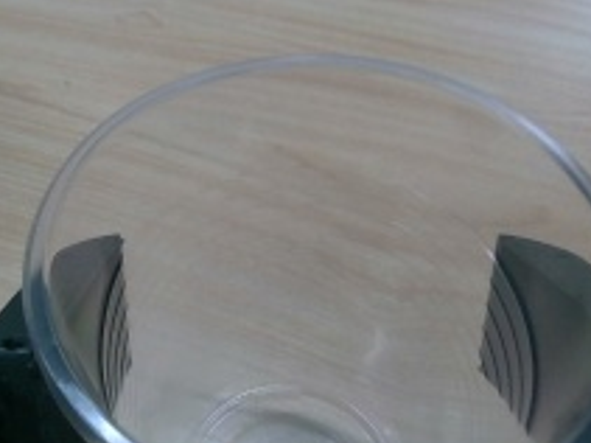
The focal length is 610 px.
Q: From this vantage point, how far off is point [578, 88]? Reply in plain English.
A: It's about 259 millimeters away.
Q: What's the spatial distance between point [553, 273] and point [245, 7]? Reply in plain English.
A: Roughly 222 millimeters.
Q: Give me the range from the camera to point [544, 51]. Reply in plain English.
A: That's 271 millimeters.
